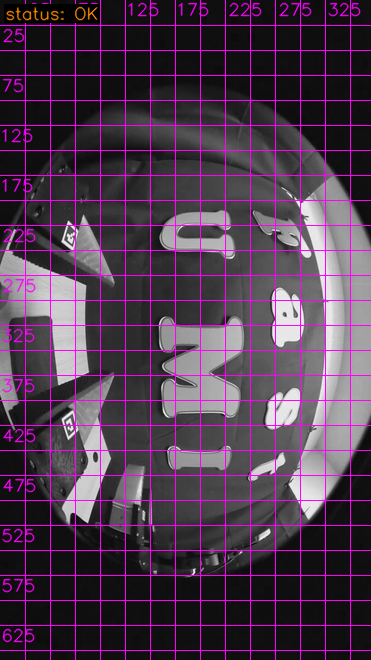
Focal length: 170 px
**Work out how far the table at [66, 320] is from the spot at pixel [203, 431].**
0.752 m

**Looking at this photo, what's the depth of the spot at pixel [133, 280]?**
0.600 m

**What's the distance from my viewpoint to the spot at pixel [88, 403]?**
0.089 m

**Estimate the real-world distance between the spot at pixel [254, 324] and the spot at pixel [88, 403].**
0.616 m

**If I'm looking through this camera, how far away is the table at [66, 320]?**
0.504 m

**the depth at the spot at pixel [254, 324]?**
0.564 m

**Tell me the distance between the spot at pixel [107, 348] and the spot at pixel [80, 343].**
0.172 m

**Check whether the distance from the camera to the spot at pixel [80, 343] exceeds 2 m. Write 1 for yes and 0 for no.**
0

